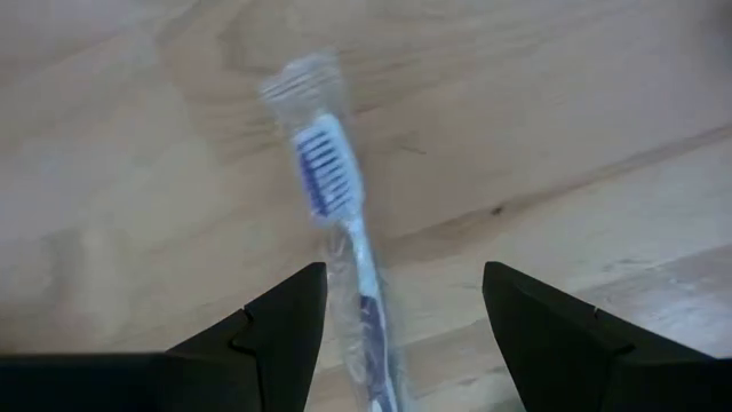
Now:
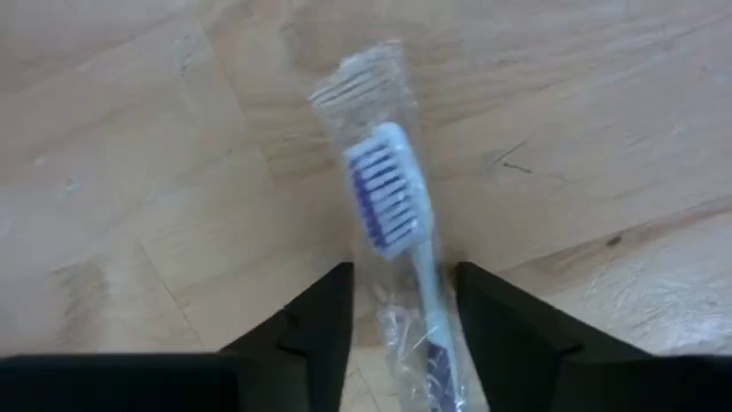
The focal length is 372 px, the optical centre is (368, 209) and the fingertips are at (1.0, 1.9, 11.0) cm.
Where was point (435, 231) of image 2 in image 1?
[364, 201]
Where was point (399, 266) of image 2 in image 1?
[337, 229]
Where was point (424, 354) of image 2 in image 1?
[358, 304]
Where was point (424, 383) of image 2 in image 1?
[359, 328]
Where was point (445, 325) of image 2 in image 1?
[373, 279]
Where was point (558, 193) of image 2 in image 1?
[450, 171]
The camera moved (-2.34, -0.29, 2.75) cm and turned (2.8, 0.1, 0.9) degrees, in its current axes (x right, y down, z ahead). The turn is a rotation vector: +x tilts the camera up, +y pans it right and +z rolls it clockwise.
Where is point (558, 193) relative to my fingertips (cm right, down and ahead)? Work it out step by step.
In image 1: (450, 171)
Lens distortion: small
With the camera's turn undone = (450, 171) rotated by (-2.8, -0.1, -0.9) degrees = (449, 188)
Shift in x = 449 - 558 = -109 px
Pixels from centre = 449 - 368 = 81 px
Depth = (focal length × move right - pixels from centre × move ahead) / shift = (372 × (-2.34) - 81 × 2.75) / (-109) = (-870.48 - 222.75) / (-109) = -1093.23 / (-109) = 10.0 cm
Right of the camera = (x - centre x) × depth / focal length = (558 - 368) × 10.0 / 372 = 5.1 cm
Down from the camera = (y - centre y) × depth / focal length = (193 - 209) × 10.0 / 372 = -0.4 cm
From the fingertips = (right, down, depth) - fingertips = (5.1, -0.4, 10.0) - (1.0, 1.9, 11.0) = (4.1, -2.3, -1.0) cm
Is that point where the fingertips would close? no
